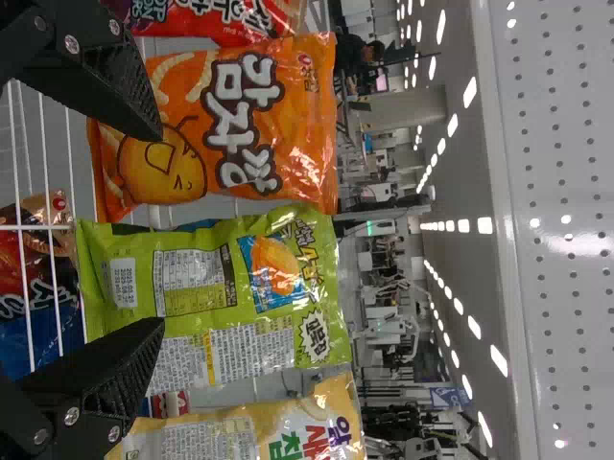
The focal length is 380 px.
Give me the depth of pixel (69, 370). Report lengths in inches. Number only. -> 4.4
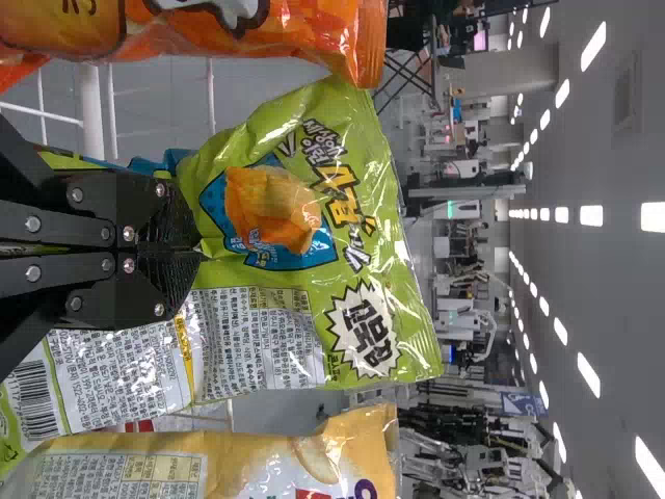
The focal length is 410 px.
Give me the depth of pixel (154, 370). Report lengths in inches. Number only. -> 7.6
